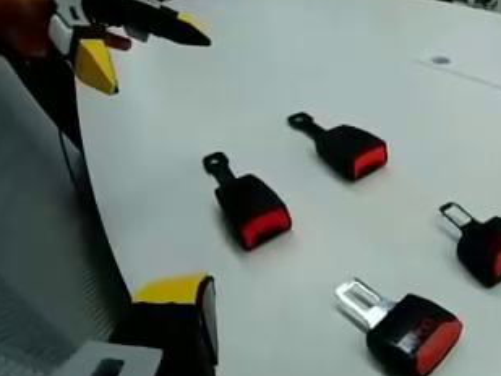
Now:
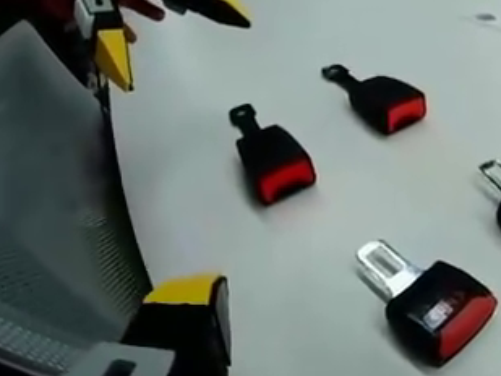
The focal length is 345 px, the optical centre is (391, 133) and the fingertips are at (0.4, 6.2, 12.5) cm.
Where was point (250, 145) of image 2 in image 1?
[228, 193]
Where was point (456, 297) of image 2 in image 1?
[427, 323]
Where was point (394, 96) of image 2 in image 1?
[358, 144]
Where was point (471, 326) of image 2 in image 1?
[441, 347]
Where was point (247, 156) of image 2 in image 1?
[226, 204]
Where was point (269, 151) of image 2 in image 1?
[247, 199]
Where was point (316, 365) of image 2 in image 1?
out of view
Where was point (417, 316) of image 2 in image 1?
[394, 341]
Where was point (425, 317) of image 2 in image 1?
[401, 341]
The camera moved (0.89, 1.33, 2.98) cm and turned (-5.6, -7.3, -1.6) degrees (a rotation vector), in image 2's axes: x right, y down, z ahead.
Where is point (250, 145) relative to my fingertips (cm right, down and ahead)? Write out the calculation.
Match in image 1: (228, 193)
Lens distortion: too large to triangulate
Depth ≈ 28.7 cm
Right of the camera ≈ -12.5 cm
Down from the camera ≈ 1.0 cm
Offset = (right, down, depth) - fingertips = (-12.5, 1.0, 28.7) - (0.4, 6.2, 12.5) = (-12.9, -5.2, 16.2) cm
Is that point where the fingertips would close? no
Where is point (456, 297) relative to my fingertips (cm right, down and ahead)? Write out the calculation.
Match in image 1: (427, 323)
Lens distortion: too large to triangulate
Depth ≈ 17.3 cm
Right of the camera ≈ 3.6 cm
Down from the camera ≈ 9.1 cm
Offset = (right, down, depth) - fingertips = (3.6, 9.1, 17.3) - (0.4, 6.2, 12.5) = (3.2, 2.9, 4.8) cm
Is that point where the fingertips would close? no
